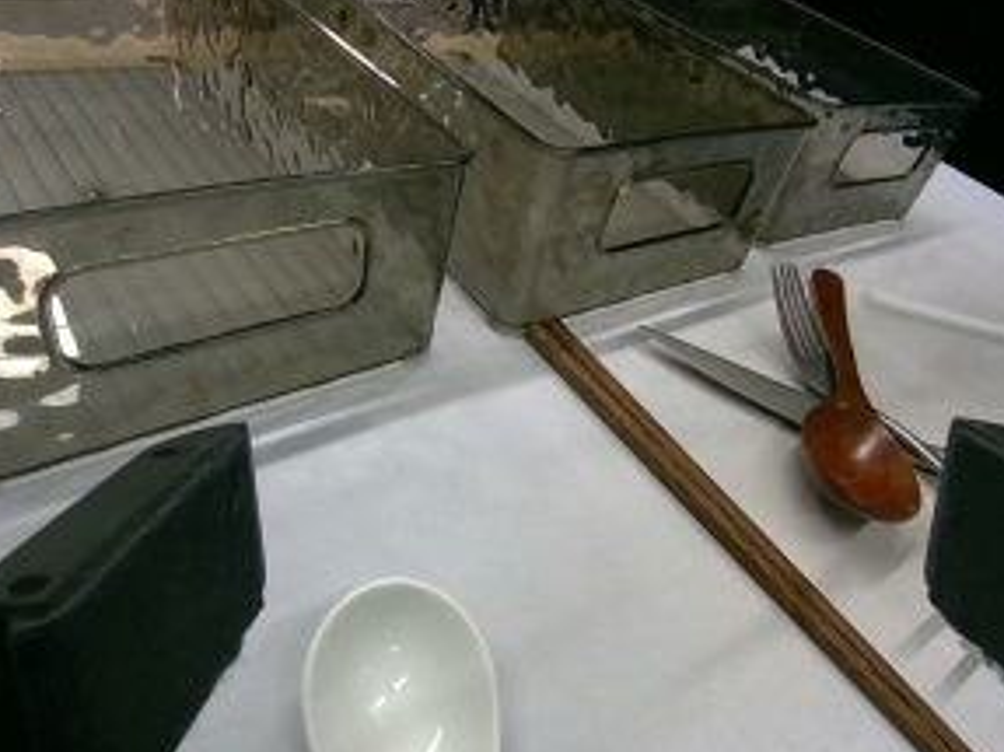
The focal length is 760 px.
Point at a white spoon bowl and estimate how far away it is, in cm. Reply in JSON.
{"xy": [397, 669], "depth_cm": 17.3}
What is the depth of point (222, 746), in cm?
16.2
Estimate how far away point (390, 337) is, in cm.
25.3
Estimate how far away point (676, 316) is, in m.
0.330
